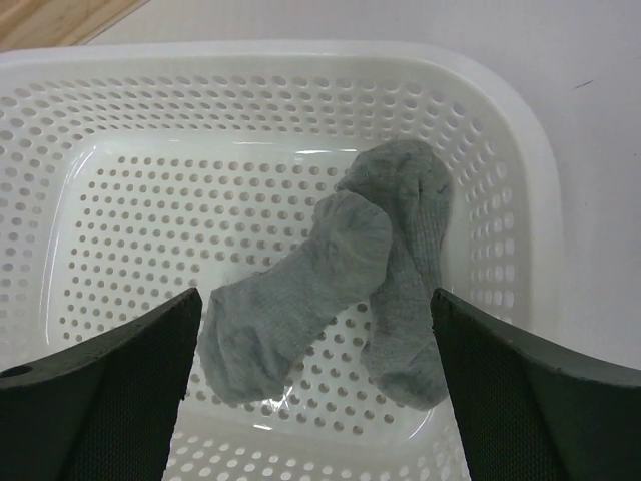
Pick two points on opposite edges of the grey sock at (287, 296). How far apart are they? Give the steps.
Physical size: about 15.0 cm
Opposite edges: (210, 383), (372, 203)
Size in the image = sqrt((372 - 210)^2 + (383 - 203)^2) = 242 px
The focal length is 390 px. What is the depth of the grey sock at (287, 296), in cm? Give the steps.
Depth = focal length * physical size / size in the image = 390 * 15.0 / 242 = 24.2 cm
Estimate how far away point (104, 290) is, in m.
0.290
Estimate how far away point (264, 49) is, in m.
0.188
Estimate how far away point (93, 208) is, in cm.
30.0
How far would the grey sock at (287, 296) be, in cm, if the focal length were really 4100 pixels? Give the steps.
Depth = focal length * physical size / size in the image = 4100 * 15.0 / 242 = 254.1 cm
